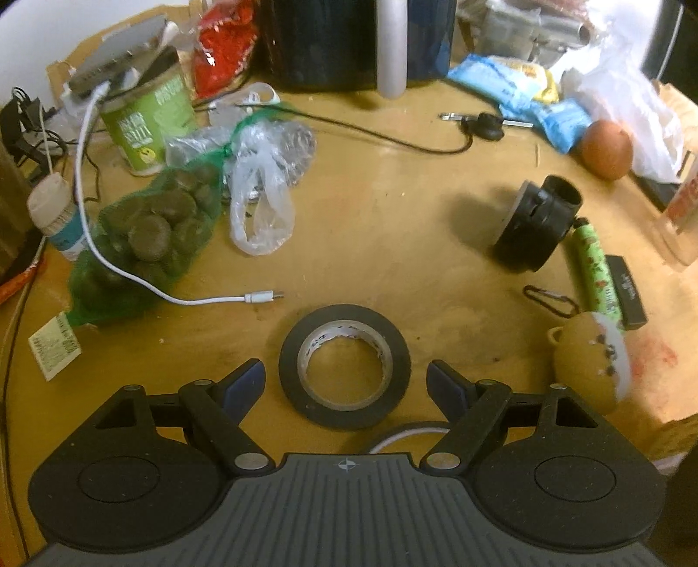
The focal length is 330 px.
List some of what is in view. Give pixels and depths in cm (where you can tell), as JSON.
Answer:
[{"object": "black tape roll", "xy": [345, 367], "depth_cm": 16.2}, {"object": "wooden table", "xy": [393, 218], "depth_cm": 20.5}, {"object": "green net bag", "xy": [144, 236]}, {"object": "white cable", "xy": [218, 300]}]

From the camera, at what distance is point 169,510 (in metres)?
0.041

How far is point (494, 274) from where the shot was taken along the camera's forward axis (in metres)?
0.188

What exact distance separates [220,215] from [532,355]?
22.0 centimetres

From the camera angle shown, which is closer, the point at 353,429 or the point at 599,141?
the point at 353,429

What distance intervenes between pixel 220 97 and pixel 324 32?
137 millimetres

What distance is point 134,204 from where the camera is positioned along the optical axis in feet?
0.543

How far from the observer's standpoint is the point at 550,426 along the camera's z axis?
0.215ft

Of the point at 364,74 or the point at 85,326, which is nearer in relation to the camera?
the point at 85,326

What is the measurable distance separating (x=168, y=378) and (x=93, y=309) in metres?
0.077

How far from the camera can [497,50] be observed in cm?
30.2

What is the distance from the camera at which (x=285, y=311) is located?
0.173 meters

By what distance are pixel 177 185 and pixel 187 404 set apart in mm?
157

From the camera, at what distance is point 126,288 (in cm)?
16.5

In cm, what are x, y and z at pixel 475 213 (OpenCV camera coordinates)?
(8.8, -5.7, 21.0)

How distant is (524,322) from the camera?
0.570 feet

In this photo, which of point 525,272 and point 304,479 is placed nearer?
point 304,479

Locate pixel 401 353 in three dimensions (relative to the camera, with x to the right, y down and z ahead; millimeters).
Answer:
(25, 29, 156)
